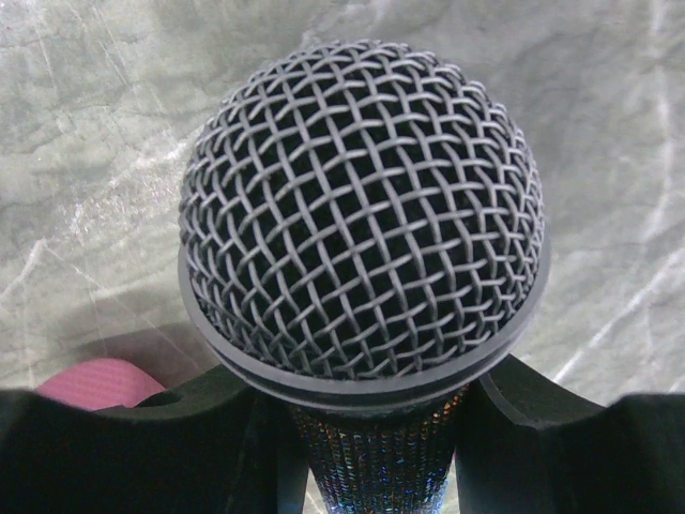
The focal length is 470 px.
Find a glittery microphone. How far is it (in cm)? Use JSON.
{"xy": [365, 267], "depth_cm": 6.4}
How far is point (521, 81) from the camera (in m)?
0.126
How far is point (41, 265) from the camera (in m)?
0.126
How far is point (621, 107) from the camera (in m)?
0.138
